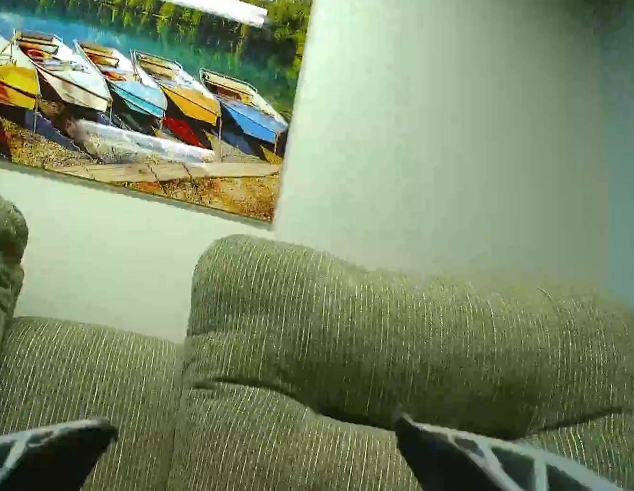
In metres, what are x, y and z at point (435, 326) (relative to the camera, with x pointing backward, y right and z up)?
(-0.648, 0.169, -0.110)

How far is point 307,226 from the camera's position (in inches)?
44.86

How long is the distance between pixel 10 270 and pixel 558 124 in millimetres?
1578

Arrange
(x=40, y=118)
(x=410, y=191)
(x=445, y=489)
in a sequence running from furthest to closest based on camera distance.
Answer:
(x=410, y=191) > (x=40, y=118) > (x=445, y=489)

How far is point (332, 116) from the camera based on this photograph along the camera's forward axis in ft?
4.000

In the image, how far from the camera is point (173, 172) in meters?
1.045

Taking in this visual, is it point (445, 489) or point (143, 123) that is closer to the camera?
point (445, 489)

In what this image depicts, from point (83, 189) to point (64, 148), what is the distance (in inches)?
4.20

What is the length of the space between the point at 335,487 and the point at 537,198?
45.99 inches

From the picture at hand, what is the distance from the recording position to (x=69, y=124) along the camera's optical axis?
38.60 inches

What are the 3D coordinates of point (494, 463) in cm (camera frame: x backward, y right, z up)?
(-8.0, 3.3, -3.9)

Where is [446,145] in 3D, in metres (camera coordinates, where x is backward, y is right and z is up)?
(-1.329, 0.365, 0.282)

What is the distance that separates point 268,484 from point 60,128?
89.4 centimetres

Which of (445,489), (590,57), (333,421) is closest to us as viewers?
(445,489)

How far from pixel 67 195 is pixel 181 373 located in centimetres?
52.1

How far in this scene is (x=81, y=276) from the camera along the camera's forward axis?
92.7 centimetres

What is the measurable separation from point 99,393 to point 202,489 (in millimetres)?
221

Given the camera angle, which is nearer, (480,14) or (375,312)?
(375,312)

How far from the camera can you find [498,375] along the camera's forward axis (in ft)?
2.060

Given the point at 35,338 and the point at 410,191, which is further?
the point at 410,191

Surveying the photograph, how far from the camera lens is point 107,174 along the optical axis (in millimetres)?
991

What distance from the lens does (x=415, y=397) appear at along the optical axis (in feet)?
2.054

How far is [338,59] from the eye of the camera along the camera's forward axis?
1258 millimetres
